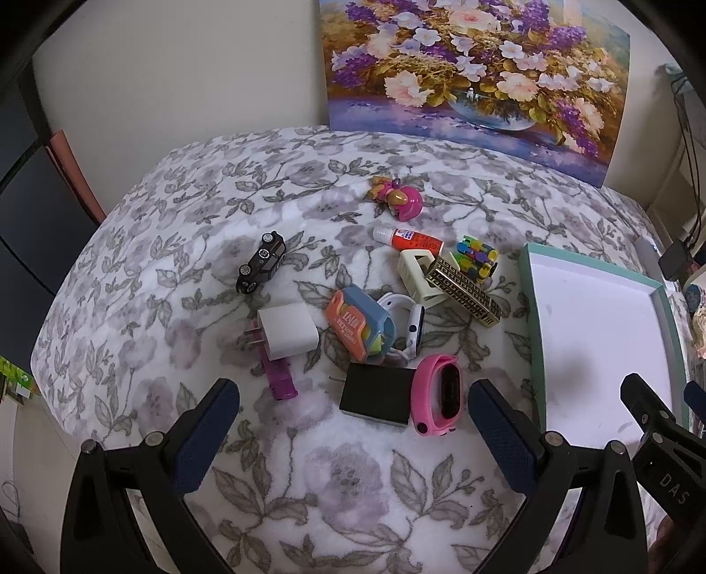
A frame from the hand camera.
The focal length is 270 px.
Estimate how far from the lens the spot at (203, 195) is.
Answer:
38 cm
checking depth order, the spot at (226, 279) or the spot at (396, 121) nearer the camera?
Answer:
the spot at (226, 279)
Need depth of the spot at (446, 123) from the camera.
Answer:
39 cm
Note to self: check how much farther the spot at (351, 103) is from the camera than the spot at (318, 419).
Answer:
21 cm
Distance from the spot at (351, 103) to the spot at (318, 419)?
Answer:
51 cm
Depth reading at the spot at (251, 466)?
Answer:
18 cm
dist the spot at (446, 123) to the spot at (396, 121)?
Answer:
9 cm
